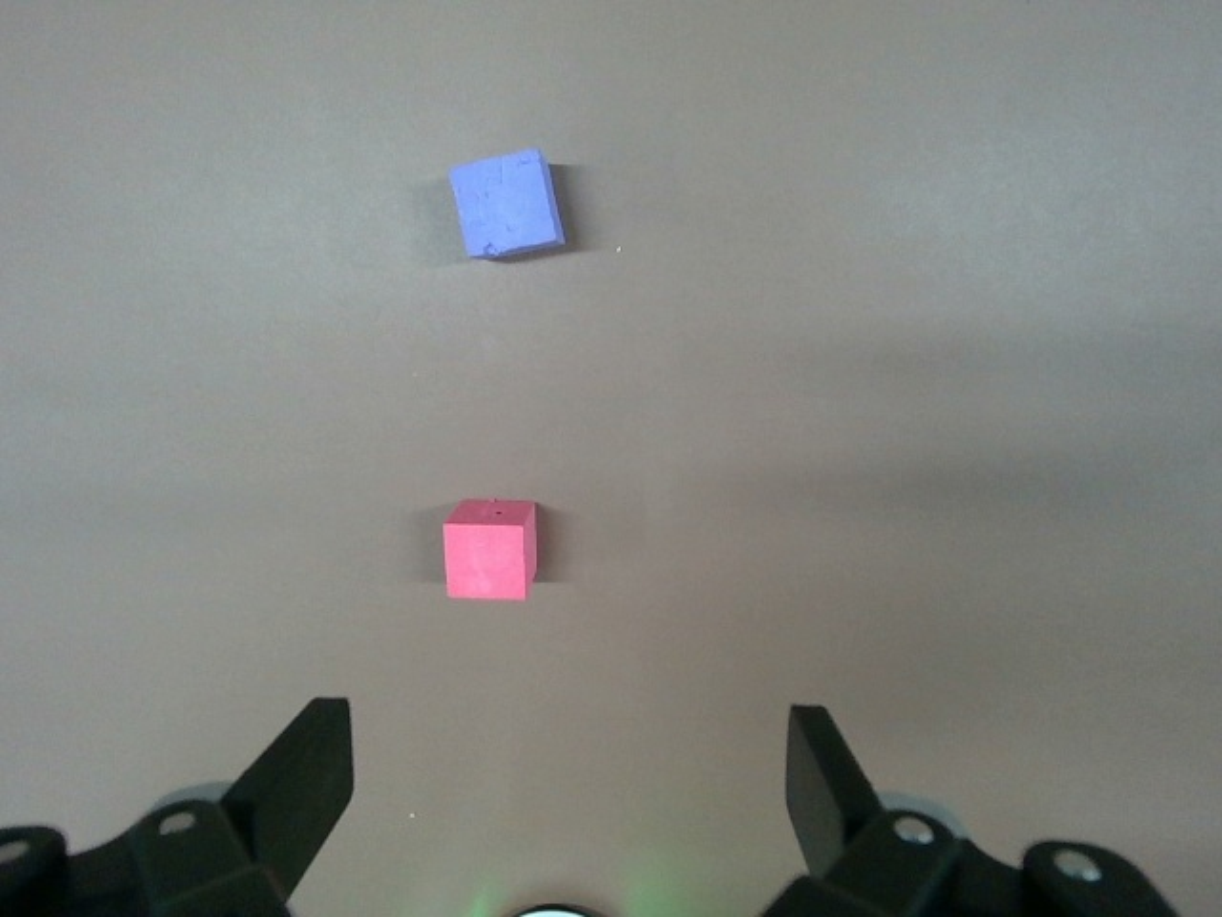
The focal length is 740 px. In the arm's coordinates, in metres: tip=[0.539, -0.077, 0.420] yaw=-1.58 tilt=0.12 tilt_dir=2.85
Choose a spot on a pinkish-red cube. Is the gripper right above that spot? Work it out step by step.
Pinkish-red cube: at (491, 553)
Going straight down, the gripper lands at: (622, 435)
Offset right in the picture ≈ -0.096 m
Offset up in the picture ≈ -0.078 m
Picture right, in the arm's axes = (cos(yaw), sin(yaw)) = (cos(-1.58), sin(-1.58)) = (-0.009, -1.000)
Picture up, in the arm's axes = (-sin(yaw), cos(yaw)) = (1.000, -0.009)
Move = offset right * picture right + offset up * picture up = -0.096 * (-0.009, -1.000) + (-0.078) * (1.000, -0.009) = (-0.077, 0.097) m
New position = tip + move = (0.539, -0.077) + (-0.077, 0.097) = (0.462, 0.020) m
Distance to move = sqrt((-0.077)^2 + 0.097^2) = 0.124 m
Lined up (within 0.02 m)? 0.124 >= 0.02, so no
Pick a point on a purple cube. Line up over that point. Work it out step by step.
Purple cube: at (506, 205)
Going straight down, the gripper lands at: (622, 435)
Offset right in the picture ≈ -0.072 m
Offset up in the picture ≈ 0.165 m
Picture right, in the arm's axes = (cos(yaw), sin(yaw)) = (cos(-1.58), sin(-1.58)) = (-0.009, -1.000)
Picture up, in the arm's axes = (-sin(yaw), cos(yaw)) = (1.000, -0.009)
Move = offset right * picture right + offset up * picture up = -0.072 * (-0.009, -1.000) + 0.165 * (1.000, -0.009) = (0.166, 0.071) m
New position = tip + move = (0.539, -0.077) + (0.166, 0.071) = (0.705, -0.006) m
Distance to move = sqrt(0.166^2 + 0.071^2) = 0.181 m
Already lined up (within 0.02 m)? 0.181 >= 0.02, so no
